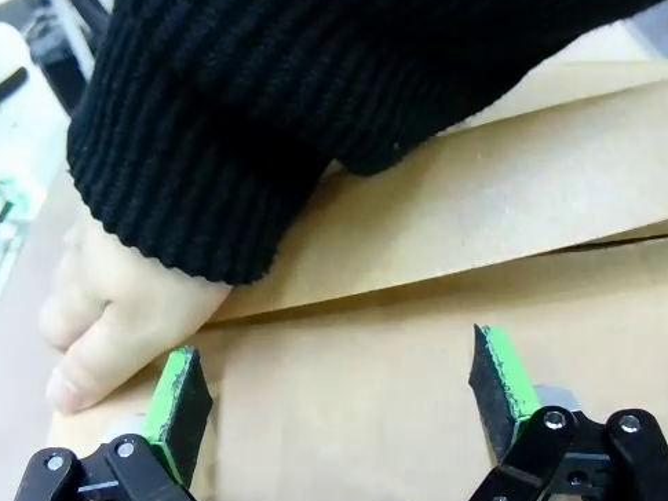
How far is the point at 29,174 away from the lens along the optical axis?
21.55 inches

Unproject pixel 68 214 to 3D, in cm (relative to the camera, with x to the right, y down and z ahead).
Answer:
(-22.6, -3.0, 38.6)

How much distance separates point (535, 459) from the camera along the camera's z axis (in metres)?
0.083

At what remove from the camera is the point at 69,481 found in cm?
8.5

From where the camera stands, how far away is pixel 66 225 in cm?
37.7

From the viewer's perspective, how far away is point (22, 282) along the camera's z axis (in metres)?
0.344

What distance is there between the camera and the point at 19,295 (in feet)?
1.103

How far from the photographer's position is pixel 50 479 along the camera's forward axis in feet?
0.273

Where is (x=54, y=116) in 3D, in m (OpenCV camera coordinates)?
(-0.356, -0.170, 0.556)

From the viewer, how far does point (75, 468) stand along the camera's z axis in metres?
0.088

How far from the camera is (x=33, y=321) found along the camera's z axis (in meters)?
0.318
